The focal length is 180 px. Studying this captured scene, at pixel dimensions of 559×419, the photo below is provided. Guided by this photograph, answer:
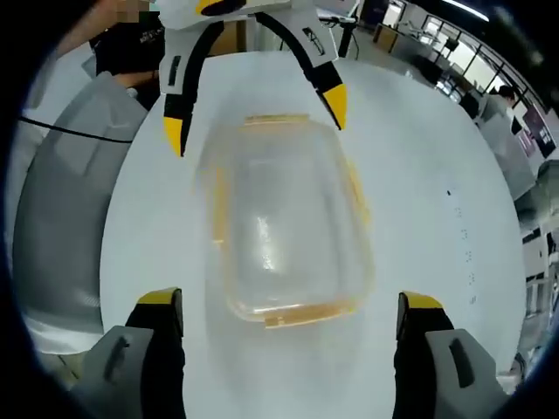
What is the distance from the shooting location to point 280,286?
177mm

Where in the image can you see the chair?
(61, 175)

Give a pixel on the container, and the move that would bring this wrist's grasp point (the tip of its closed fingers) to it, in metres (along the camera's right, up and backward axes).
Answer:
(284, 236), offset (-0.013, 0.030, -0.069)

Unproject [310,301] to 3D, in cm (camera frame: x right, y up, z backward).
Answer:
(2.5, -9.1, -17.3)

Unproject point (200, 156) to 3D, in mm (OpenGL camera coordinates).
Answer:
(-120, 78, -230)

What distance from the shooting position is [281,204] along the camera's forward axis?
210 millimetres

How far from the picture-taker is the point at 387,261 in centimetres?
19.3

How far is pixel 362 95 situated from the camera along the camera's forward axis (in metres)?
0.32

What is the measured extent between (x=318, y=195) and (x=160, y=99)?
0.42 meters

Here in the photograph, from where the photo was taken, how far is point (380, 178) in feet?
0.78

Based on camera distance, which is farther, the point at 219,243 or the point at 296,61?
the point at 296,61

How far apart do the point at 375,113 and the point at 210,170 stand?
12.58 inches

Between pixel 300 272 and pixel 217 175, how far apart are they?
0.499 ft

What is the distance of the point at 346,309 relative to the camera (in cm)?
17.1

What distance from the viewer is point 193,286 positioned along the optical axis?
169 millimetres

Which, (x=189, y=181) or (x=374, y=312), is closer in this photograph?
(x=374, y=312)

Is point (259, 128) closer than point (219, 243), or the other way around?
point (219, 243)

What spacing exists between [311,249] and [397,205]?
0.14m

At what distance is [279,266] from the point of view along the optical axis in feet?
0.61
